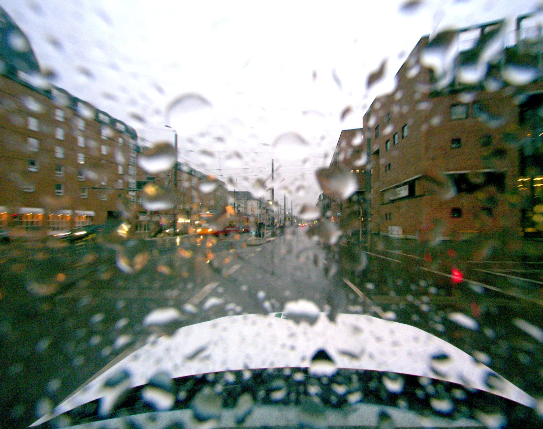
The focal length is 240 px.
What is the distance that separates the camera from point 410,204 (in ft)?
84.0

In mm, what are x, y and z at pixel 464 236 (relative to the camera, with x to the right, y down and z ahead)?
(17347, 1922, 20083)

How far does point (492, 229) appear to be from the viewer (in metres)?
20.4

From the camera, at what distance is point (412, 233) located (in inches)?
979

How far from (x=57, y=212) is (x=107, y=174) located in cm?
1178

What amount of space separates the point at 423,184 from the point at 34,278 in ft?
93.2

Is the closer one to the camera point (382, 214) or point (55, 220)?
point (382, 214)

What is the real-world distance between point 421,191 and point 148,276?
2594 centimetres

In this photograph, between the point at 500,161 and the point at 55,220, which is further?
the point at 55,220

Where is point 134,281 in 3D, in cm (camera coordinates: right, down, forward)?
(-360, 176, 670)

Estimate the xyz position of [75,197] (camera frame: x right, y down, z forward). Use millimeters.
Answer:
(-31047, -2672, 41377)

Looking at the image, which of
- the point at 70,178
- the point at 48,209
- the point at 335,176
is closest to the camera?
the point at 48,209

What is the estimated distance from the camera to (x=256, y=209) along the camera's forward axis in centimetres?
1799

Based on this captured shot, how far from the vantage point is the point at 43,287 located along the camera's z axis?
6197 millimetres

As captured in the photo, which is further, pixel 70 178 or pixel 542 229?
pixel 70 178

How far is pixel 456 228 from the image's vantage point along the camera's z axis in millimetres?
21434

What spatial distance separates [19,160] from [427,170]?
161 ft

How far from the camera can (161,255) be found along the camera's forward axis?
11705mm

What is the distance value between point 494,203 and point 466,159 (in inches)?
185

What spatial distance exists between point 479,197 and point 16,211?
49.3 m

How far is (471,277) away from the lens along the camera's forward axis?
67.9 ft

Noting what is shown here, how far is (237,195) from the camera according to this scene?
58.5 feet

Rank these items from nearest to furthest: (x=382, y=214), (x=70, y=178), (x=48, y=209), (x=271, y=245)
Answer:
(x=271, y=245)
(x=382, y=214)
(x=48, y=209)
(x=70, y=178)
